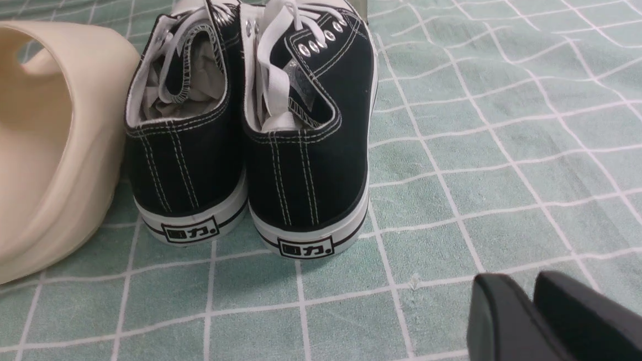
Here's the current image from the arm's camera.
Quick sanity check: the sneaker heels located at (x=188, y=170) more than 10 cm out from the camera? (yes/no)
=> Yes.
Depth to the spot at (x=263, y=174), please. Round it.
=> Approximately 21 cm.
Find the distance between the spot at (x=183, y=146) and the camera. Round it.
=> Approximately 21 cm.
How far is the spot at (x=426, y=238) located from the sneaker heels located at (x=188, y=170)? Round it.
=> Approximately 12 cm.
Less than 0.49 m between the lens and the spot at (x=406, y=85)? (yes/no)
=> Yes.
